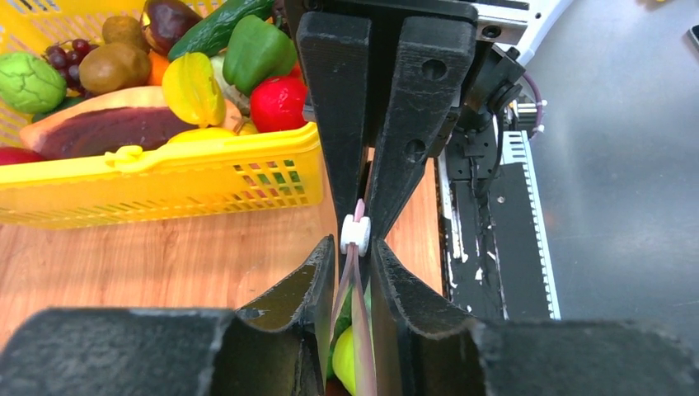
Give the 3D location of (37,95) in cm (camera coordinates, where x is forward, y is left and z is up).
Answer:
(43.1, 39.0, 13.0)

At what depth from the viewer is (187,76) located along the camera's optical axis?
39.1 centimetres

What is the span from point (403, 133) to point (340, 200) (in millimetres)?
41

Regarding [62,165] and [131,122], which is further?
[131,122]

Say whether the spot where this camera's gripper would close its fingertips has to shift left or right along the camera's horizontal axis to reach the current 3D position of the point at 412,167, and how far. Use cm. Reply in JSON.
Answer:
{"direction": "right", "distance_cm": 2.3}

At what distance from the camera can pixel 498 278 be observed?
446mm

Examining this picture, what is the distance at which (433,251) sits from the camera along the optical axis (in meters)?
0.46

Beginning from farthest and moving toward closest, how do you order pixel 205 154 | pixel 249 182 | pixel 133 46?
pixel 133 46, pixel 249 182, pixel 205 154

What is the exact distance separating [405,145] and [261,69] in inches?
12.87

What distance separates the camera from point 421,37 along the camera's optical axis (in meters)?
0.10

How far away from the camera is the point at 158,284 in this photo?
463 millimetres

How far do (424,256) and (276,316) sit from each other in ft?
1.33

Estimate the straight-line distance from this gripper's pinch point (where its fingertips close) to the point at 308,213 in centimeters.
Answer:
34.1

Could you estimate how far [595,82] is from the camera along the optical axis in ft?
1.74

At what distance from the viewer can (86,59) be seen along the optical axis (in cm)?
41.8

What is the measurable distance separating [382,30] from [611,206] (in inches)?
19.26

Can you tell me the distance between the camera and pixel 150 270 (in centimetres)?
46.9

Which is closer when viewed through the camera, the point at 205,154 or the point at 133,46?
the point at 205,154

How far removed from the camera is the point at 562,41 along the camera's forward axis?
0.56m

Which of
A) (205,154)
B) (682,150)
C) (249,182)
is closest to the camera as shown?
(205,154)

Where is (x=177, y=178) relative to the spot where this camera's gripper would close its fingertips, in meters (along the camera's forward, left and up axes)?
(0.173, 0.161, 0.038)

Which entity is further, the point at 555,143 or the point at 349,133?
the point at 555,143

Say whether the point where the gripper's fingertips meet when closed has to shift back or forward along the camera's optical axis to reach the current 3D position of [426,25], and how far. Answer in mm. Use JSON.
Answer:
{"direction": "back", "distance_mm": 43}

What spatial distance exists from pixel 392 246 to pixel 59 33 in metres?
0.55

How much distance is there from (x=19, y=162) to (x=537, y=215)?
0.61 metres

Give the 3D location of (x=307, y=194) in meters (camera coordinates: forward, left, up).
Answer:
(0.422, 0.057, 0.009)

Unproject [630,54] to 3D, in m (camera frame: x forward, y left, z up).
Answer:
(0.542, -0.422, 0.227)
